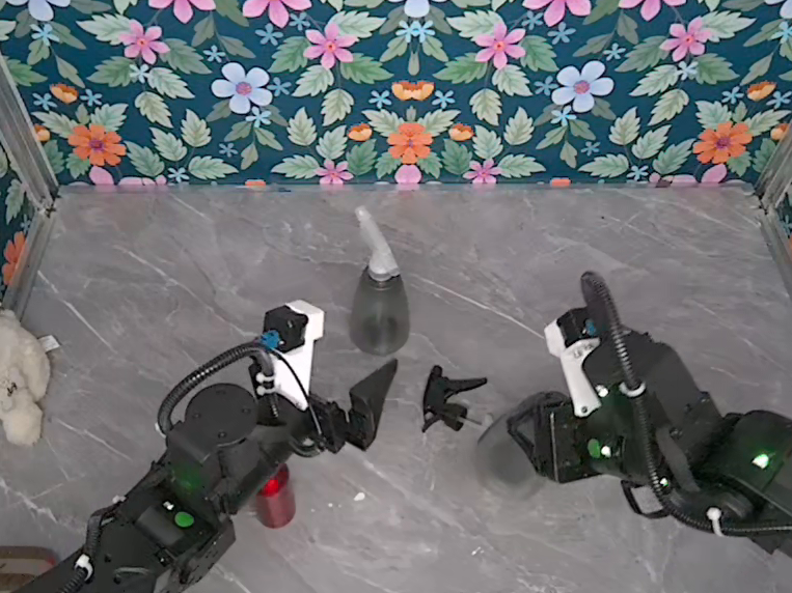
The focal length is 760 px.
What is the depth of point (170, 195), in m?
1.239
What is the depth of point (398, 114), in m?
1.164
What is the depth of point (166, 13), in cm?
102.2
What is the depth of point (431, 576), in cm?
85.7
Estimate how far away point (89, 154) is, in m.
1.221
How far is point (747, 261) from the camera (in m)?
1.141
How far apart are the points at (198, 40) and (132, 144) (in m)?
0.230
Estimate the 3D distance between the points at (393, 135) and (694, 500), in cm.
78.0
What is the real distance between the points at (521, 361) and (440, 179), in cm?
36.1
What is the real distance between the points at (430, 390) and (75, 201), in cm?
66.2
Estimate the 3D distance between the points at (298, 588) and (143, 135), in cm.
70.6
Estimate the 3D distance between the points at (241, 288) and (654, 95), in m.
0.678
